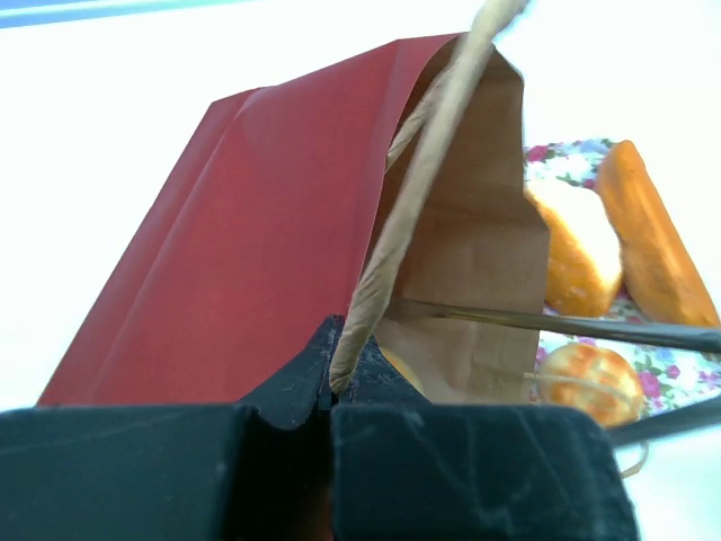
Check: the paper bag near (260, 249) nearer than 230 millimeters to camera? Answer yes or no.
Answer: Yes.
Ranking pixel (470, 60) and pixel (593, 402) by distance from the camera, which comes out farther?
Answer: Pixel (593, 402).
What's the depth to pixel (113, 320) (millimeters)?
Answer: 191 millimeters.
